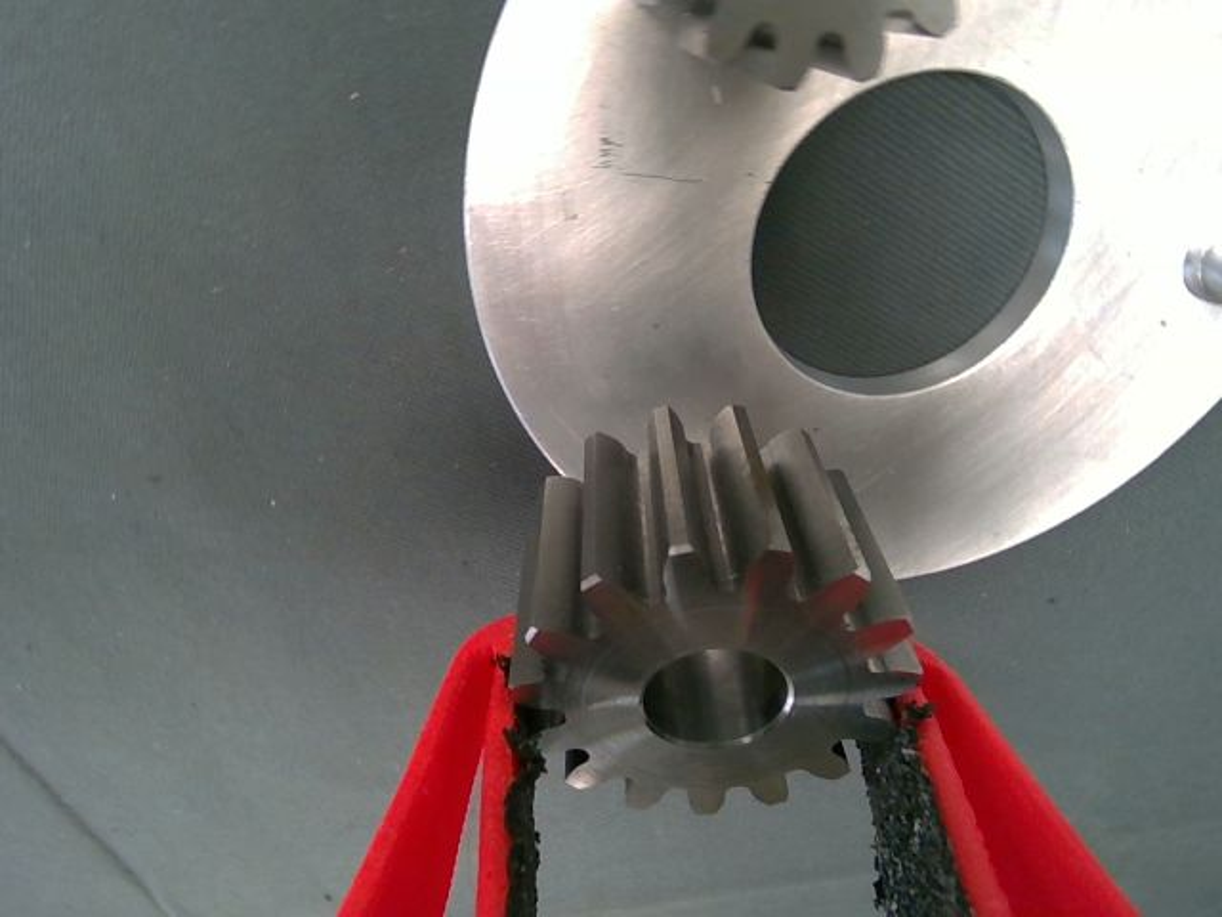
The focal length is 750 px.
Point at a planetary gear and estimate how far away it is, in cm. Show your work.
Position in the image: (715, 625)
Edges: (516, 691), (873, 539)
Apparent size = sqrt((873 - 516)**2 + (691 - 539)**2) = 388 px
True size ~ 4.0 cm
Depth = focal length * true size / apparent size = 750 * 4.0 / 388 = 7.7 cm
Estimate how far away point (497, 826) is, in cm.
7.2
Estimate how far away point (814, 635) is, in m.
0.072
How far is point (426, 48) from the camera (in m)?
0.101
